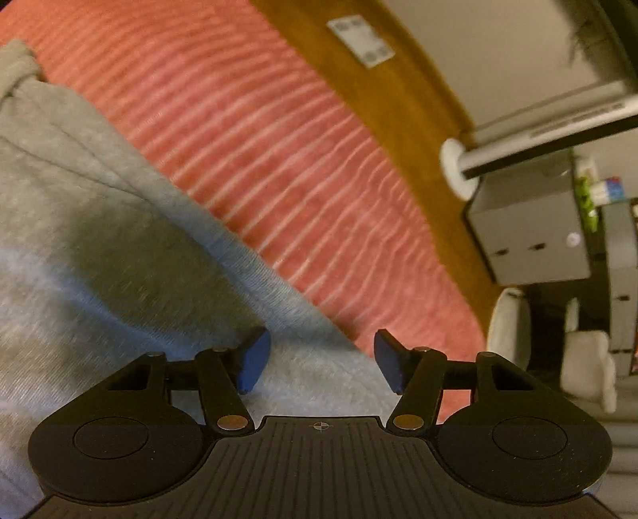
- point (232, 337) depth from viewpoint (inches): 5
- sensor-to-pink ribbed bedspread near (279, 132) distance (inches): 6
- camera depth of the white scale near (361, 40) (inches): 41
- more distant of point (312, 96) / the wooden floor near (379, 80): wooden floor near (379, 80)
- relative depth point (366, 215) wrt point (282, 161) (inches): 1
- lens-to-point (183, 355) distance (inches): 5
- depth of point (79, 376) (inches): 4
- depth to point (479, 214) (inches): 44
